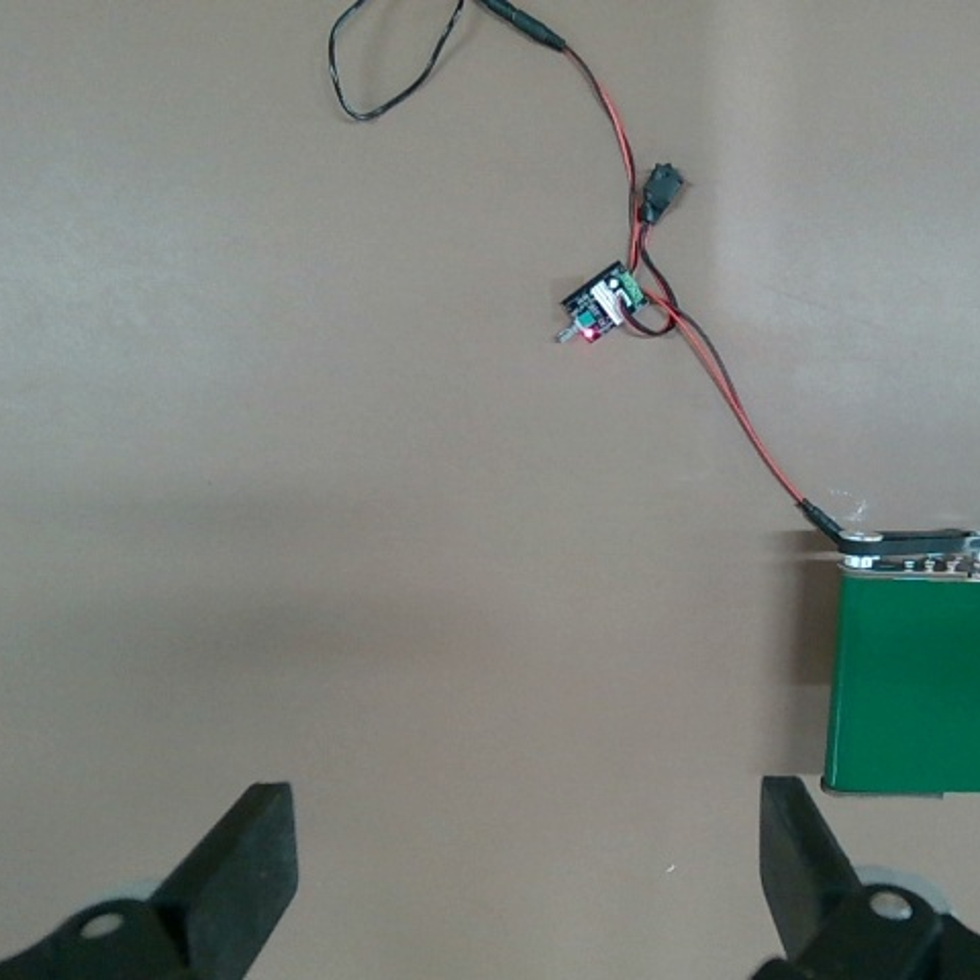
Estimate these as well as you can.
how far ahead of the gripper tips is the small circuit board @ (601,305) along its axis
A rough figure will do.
39 cm.

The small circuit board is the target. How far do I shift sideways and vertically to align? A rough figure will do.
Right 2 cm; up 16 cm.

